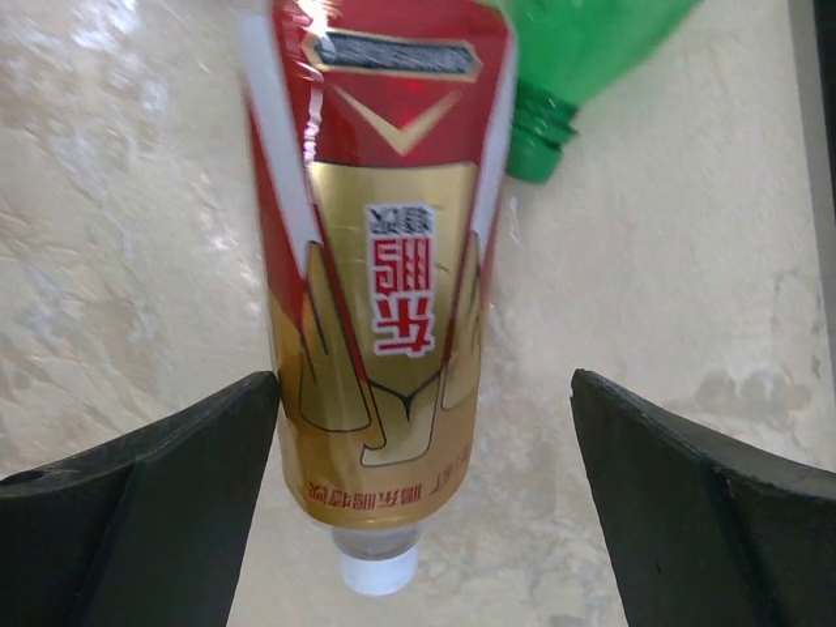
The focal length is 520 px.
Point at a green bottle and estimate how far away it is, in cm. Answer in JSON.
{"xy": [579, 45], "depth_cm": 13.7}
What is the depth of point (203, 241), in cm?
17.7
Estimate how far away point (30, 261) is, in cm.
17.2
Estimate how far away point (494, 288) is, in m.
0.196
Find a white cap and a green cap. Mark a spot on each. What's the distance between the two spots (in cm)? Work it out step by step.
White cap: pixel (372, 578), depth ≈ 15.7 cm
Green cap: pixel (532, 157), depth ≈ 15.5 cm
Difference in the image plane ≈ 13.7 cm
Depth difference = 15.7 - 15.5 = 0.2 cm
Distance = √(difference in the image plane² + depth difference²) = √(13.7² + 0.2²) = 13.7 cm
